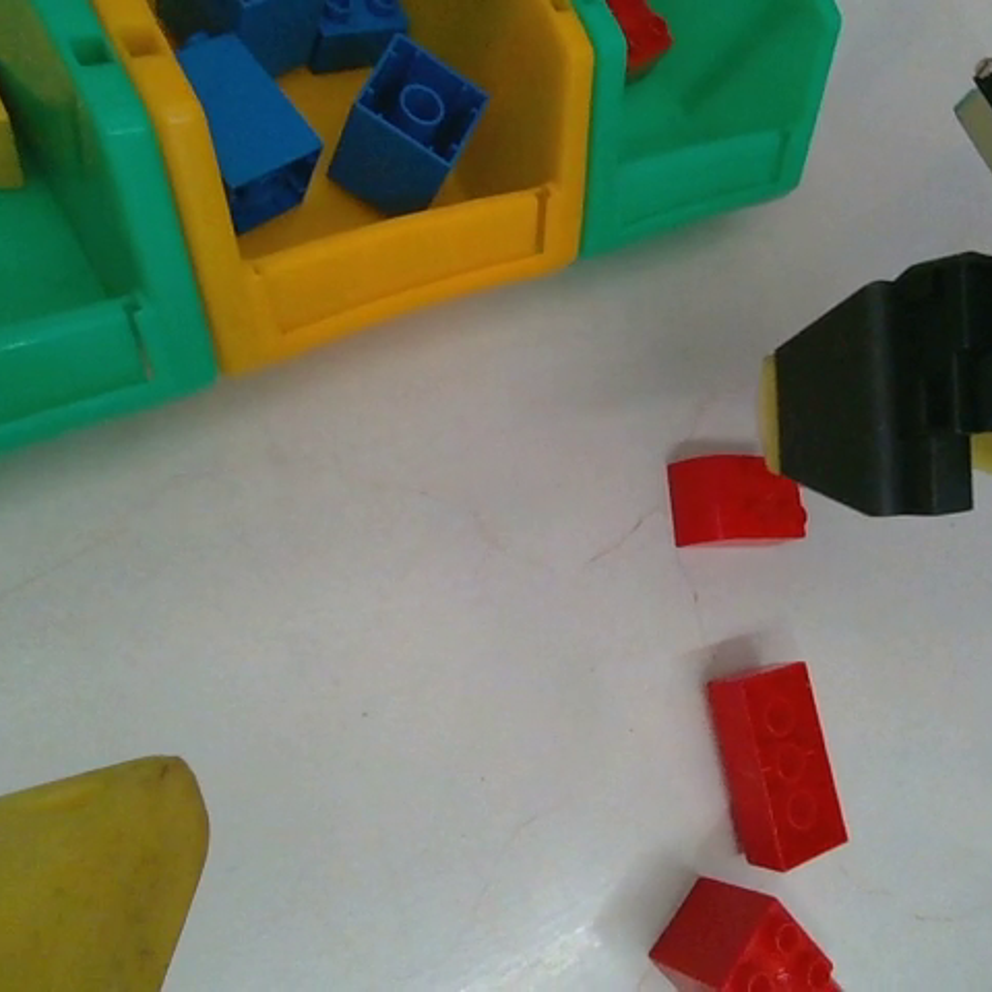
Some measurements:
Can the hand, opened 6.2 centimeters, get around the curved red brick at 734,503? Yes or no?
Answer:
Yes.
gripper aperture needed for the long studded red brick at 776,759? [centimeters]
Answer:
About 3.7 centimeters.
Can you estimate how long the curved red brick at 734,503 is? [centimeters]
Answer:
I'd say 5.0 centimeters.
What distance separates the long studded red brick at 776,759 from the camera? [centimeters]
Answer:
Its depth is about 27.4 centimeters.
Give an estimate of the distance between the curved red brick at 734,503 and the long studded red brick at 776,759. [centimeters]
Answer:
Looks like 8.9 centimeters.
